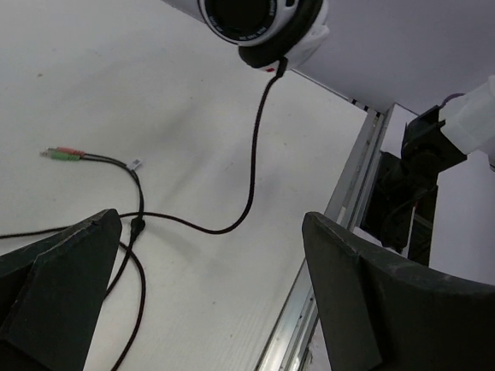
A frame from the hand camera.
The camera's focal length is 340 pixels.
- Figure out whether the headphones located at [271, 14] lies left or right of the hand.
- Right.
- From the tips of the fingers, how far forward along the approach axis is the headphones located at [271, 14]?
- About 21.4 cm.
